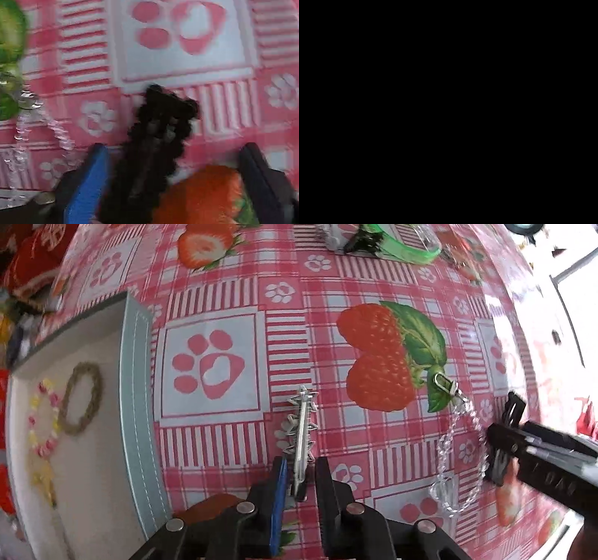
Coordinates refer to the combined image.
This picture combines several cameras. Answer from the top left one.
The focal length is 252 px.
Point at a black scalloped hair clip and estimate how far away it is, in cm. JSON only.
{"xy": [155, 153], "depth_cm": 11.7}
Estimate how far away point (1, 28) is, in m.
0.128
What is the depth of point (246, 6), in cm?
12.6
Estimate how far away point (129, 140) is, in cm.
12.1
